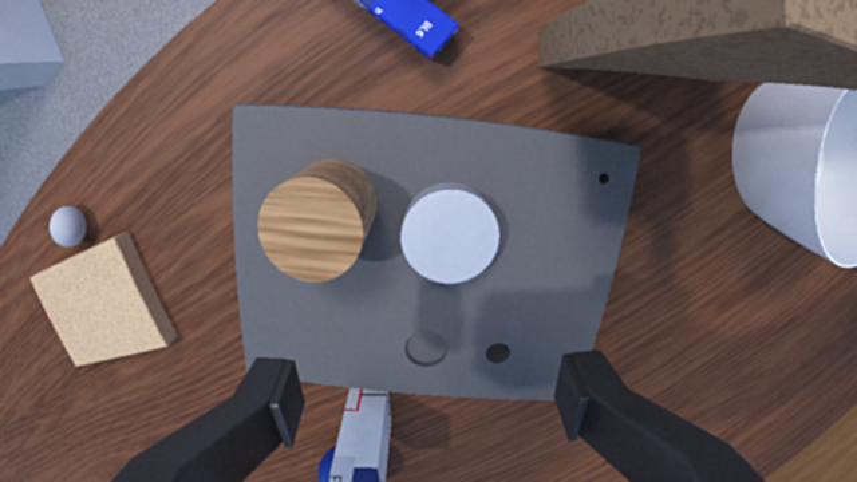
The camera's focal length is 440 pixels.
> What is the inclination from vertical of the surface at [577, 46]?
0°
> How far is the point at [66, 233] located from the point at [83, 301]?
49 mm
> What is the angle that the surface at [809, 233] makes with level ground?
89°
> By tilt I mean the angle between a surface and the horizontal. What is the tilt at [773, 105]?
86°
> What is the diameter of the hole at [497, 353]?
13 mm
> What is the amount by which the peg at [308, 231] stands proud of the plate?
43 mm
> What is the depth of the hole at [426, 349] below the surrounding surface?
4 mm
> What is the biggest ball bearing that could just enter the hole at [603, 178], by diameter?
5 mm
